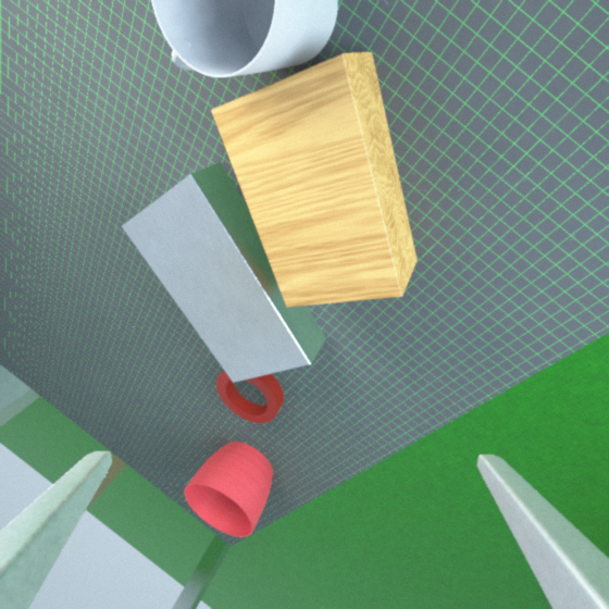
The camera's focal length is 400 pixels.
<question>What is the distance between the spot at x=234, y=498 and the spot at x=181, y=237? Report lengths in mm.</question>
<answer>About 437 mm.</answer>
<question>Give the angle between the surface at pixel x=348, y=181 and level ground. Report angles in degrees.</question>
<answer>About 0°.</answer>
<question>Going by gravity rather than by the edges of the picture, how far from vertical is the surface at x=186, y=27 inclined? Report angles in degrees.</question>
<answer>About 1°.</answer>
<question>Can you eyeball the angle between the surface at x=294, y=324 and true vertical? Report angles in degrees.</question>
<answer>About 0°.</answer>
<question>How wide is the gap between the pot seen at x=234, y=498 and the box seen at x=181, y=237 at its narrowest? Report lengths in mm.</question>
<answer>About 208 mm.</answer>
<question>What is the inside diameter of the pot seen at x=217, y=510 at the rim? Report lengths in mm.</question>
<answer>About 135 mm.</answer>
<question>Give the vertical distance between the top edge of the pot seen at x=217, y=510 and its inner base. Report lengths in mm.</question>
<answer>About 103 mm.</answer>
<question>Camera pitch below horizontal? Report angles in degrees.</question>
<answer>About 50°.</answer>
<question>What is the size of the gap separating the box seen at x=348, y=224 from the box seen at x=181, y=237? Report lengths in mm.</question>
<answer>About 34 mm.</answer>
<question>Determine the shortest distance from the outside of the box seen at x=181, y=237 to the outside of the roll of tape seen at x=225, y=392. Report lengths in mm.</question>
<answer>About 8 mm.</answer>
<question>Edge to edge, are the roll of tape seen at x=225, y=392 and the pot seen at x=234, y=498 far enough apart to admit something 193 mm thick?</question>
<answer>No.</answer>
